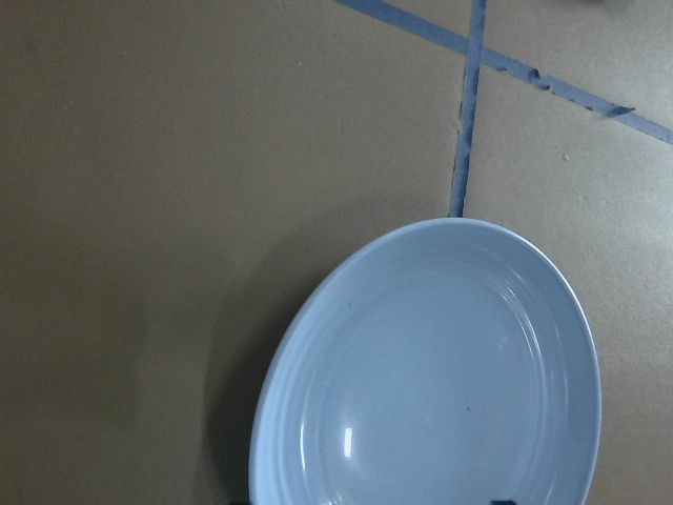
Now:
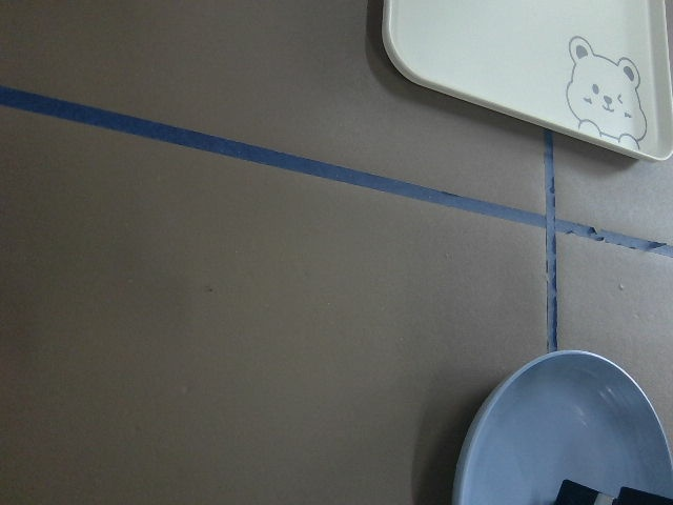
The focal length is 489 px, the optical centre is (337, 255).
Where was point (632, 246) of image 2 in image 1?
[589, 106]
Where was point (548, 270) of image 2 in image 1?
[462, 116]
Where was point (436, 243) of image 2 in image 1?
[285, 43]
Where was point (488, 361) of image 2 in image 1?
[353, 229]
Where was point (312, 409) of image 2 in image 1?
[31, 264]
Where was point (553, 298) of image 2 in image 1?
[465, 156]
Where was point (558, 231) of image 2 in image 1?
[485, 65]
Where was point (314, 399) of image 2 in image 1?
[36, 248]
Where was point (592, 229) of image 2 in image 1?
[535, 72]
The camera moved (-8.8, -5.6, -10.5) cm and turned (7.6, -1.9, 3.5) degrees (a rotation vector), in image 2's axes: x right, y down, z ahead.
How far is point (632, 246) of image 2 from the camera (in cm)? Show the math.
In image 1: (589, 106)
Lens distortion: small
Corrected for the turn = (589, 106) rotated by (-7.6, 1.9, -3.5) degrees = (594, 157)
Parallax in y = 157 - 246 = -89 px
Pixels from centre = 157 - 255 = -98 px
Depth = (focal length * move down - pixels from centre * move ahead) / parallax = (489 * (-5.6) - (-98) * (-10.5)) / (-89) = (-2738.4 - 1029) / (-89) = -3767.4 / (-89) = 42.3 cm
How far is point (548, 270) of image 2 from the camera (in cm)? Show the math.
In image 1: (462, 116)
Lens distortion: small
Corrected for the turn = (462, 116) rotated by (-7.6, 1.9, -3.5) degrees = (469, 175)
Parallax in y = 175 - 270 = -95 px
Pixels from centre = 175 - 255 = -80 px
Depth = (focal length * move down - pixels from centre * move ahead) / parallax = (489 * (-5.6) - (-80) * (-10.5)) / (-95) = (-2738.4 - 840) / (-95) = -3578.4 / (-95) = 37.7 cm
